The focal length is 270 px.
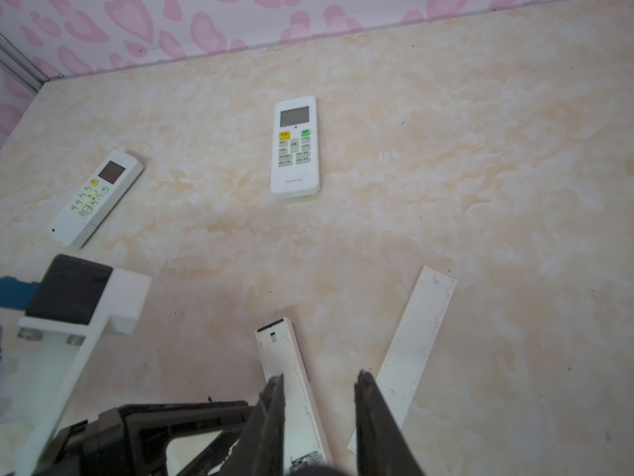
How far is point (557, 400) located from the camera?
0.189 m

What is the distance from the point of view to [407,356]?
0.709 ft

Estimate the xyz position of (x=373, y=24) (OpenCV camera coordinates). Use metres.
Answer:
(0.088, -0.310, 0.415)

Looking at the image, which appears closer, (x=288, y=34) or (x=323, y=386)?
(x=323, y=386)

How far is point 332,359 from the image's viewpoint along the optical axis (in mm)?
227

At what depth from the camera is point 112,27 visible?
18.10 inches

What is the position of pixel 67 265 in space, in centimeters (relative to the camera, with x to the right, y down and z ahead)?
(-12.8, 1.3, 13.6)

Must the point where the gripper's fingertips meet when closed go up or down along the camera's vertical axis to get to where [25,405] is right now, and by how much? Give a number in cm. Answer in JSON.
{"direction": "down", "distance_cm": 2.1}

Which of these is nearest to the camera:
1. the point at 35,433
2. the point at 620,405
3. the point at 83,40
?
the point at 35,433

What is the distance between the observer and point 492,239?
9.49 inches

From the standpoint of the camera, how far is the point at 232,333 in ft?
0.831

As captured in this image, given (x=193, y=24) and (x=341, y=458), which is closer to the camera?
(x=341, y=458)

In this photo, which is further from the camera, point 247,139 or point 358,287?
point 247,139

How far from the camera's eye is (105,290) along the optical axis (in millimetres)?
141

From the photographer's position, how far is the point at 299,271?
264 mm

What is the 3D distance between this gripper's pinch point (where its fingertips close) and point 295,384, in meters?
0.124

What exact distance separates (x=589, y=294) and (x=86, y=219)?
0.517 m

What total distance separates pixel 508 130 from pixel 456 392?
0.250 m

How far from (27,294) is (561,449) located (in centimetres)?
33.0

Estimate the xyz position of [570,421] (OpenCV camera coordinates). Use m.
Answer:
(0.176, 0.119, 0.183)

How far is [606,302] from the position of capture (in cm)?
20.6

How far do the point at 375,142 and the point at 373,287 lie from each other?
160 mm

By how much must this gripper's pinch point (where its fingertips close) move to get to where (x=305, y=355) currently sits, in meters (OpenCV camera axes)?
(-0.009, 0.046, 0.139)

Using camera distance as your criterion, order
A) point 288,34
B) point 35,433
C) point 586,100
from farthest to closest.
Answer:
point 288,34 → point 586,100 → point 35,433

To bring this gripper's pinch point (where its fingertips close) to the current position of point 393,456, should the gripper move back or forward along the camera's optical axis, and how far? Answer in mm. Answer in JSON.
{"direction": "back", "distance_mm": 35}

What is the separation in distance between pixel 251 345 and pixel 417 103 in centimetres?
31.2

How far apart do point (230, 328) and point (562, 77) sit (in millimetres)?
434
